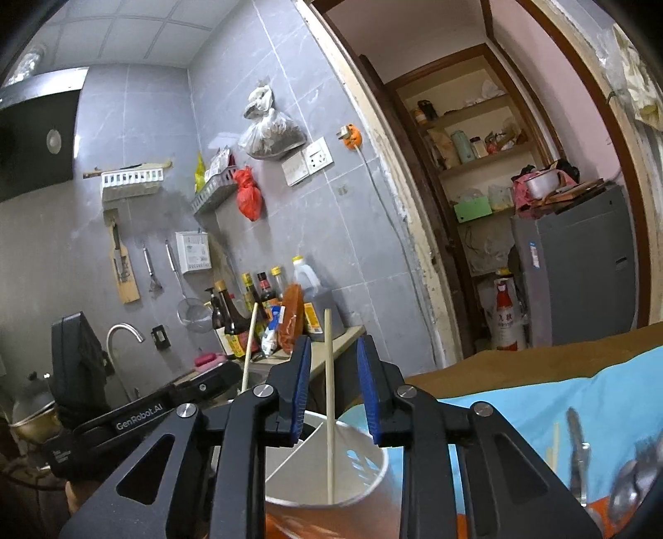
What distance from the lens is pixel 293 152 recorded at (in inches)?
27.60

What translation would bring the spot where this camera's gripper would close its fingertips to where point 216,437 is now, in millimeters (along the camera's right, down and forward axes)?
(-39, 18, -62)

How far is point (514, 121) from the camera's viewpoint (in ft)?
3.96

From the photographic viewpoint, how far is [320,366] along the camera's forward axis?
1.842 feet

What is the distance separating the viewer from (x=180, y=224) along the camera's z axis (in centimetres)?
87.6

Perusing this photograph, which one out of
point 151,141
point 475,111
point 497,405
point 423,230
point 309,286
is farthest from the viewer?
point 475,111

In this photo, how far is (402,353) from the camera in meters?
0.68

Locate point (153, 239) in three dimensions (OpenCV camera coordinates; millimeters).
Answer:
(-653, -136, 779)

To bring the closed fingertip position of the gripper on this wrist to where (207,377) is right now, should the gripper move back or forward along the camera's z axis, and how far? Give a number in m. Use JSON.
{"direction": "forward", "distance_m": 0.029}

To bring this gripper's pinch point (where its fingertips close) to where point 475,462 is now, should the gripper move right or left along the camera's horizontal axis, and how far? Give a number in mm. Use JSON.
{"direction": "right", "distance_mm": 43}

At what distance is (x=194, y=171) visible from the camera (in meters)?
0.96

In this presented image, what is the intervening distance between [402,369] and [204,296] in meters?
0.75

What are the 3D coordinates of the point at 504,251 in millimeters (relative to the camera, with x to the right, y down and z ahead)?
(1211, -172, 1449)

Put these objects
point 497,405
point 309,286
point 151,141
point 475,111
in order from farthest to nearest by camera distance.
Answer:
point 475,111, point 151,141, point 309,286, point 497,405

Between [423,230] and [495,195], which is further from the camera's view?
[495,195]

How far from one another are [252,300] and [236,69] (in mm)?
960

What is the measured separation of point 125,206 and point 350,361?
38.70 inches

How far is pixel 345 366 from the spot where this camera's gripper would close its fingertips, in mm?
687

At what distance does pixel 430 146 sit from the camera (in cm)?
157.5

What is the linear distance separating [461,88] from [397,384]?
2.16 metres

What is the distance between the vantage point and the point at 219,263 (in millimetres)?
964

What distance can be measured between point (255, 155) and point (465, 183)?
1533mm

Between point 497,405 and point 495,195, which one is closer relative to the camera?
point 497,405

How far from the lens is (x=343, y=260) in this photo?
71.7cm

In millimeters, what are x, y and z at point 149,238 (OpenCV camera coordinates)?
(-666, -140, 764)

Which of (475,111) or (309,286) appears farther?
(475,111)

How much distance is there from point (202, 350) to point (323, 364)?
54.2 cm
